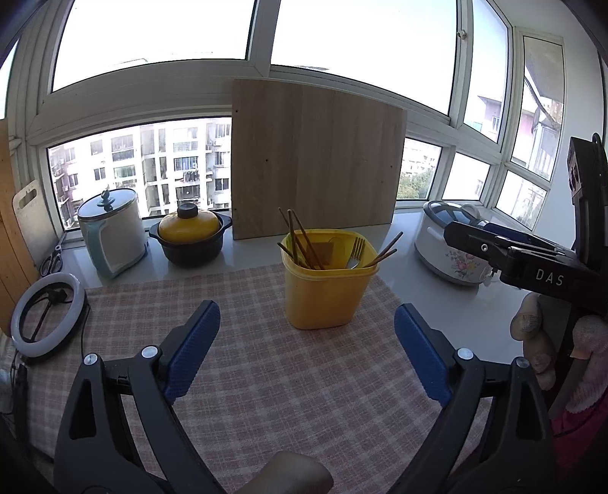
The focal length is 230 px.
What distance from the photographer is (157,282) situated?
41.9cm

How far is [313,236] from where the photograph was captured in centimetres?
40.3

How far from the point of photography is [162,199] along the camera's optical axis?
59.5 centimetres

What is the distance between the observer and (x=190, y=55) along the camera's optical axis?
38.8cm

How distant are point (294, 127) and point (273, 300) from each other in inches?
16.27

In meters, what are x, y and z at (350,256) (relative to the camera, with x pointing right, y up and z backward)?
(0.083, -0.030, -0.419)

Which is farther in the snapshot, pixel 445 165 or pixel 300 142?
pixel 445 165

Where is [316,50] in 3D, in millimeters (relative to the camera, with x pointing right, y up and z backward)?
(37, 570, -533)

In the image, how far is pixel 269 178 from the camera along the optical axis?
572 millimetres

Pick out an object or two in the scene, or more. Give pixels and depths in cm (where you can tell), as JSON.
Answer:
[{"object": "pink checked cloth", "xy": [265, 380], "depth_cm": 29.4}, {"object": "ring light", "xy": [45, 319]}, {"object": "metal fork", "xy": [355, 252], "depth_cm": 40.8}, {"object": "wooden board", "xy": [315, 160], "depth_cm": 60.1}, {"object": "yellow plastic tub", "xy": [326, 281], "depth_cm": 31.4}, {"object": "white kettle-like pot", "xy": [110, 231], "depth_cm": 36.2}]

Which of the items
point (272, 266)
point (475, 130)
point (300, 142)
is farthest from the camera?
point (475, 130)

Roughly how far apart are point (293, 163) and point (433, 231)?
0.392 meters

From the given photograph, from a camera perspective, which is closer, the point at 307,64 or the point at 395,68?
the point at 307,64

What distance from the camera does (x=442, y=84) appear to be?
2.453ft

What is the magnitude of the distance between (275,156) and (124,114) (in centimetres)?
41.2

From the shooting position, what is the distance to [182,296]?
0.404 meters

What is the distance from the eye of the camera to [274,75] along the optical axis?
1.689 feet

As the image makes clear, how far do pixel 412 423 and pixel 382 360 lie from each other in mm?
127
